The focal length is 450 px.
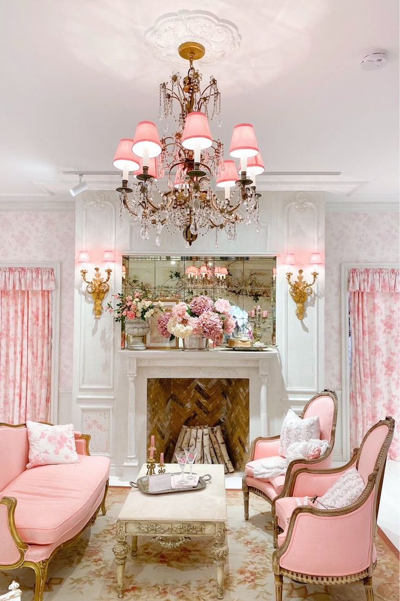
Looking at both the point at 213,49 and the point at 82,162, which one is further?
the point at 82,162

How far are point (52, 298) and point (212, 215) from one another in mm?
3175

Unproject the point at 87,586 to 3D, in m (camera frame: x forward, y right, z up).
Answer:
(2.69, -0.68, -1.72)

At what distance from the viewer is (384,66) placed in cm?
237

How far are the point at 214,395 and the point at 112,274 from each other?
1.68 m

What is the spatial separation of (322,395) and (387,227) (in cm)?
244

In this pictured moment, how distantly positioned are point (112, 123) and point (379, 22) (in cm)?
181

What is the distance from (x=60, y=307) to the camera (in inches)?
201

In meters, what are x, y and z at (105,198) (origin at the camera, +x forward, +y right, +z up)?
(4.62, -0.98, 1.06)

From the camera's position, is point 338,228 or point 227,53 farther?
point 338,228

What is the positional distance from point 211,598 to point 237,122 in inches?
119

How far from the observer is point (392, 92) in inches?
104

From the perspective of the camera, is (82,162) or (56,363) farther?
(56,363)

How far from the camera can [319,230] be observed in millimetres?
4594

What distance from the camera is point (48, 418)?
504 cm

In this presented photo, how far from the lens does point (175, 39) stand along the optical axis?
2127mm

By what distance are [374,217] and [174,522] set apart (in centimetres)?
397

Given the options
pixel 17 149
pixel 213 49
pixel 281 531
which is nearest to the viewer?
pixel 213 49

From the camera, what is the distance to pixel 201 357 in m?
4.45

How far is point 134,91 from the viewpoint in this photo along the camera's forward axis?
2.67m

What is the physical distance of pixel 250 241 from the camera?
15.2ft

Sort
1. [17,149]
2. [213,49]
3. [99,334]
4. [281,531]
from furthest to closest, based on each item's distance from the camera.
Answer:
1. [99,334]
2. [17,149]
3. [281,531]
4. [213,49]

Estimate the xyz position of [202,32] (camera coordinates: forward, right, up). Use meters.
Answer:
(2.07, 0.01, 1.24)
